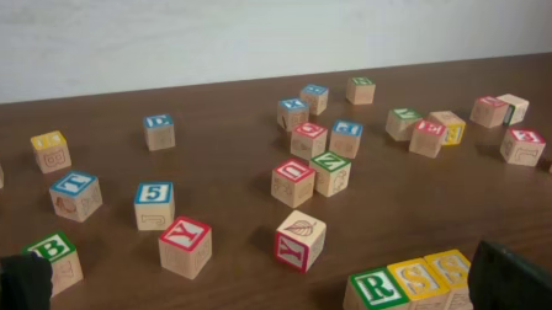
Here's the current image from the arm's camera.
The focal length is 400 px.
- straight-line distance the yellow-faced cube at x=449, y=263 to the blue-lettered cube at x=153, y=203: 23.3 cm
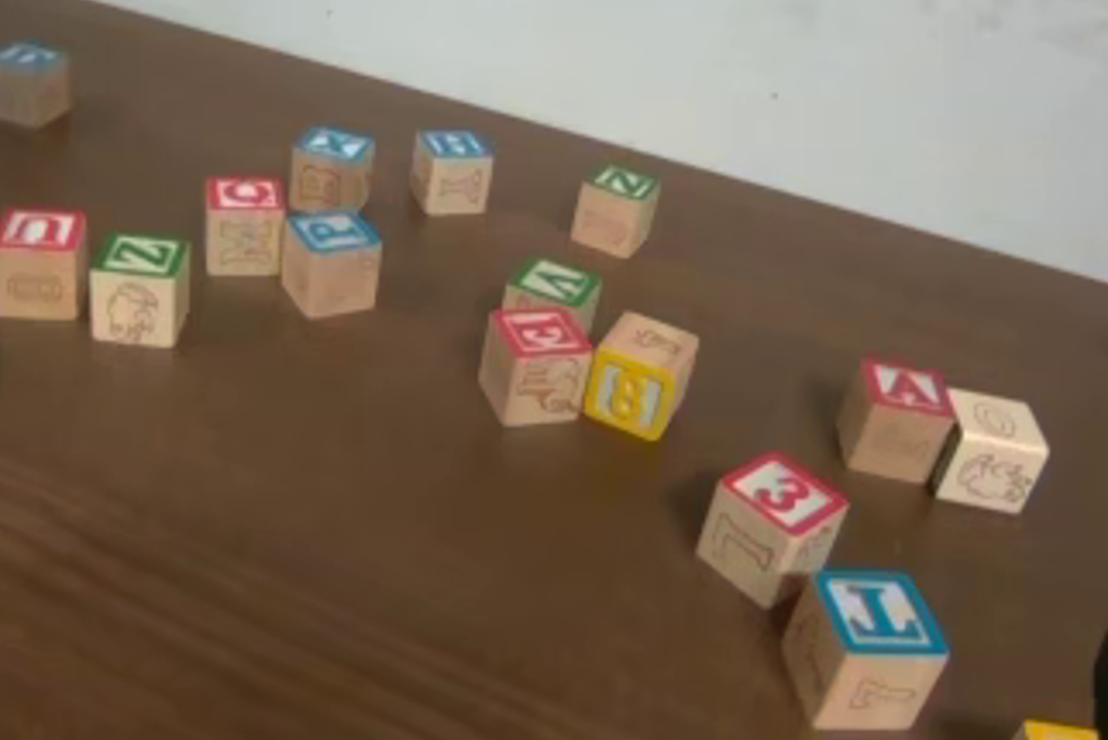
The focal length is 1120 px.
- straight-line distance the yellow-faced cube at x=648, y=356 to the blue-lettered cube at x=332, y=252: 12.8 cm
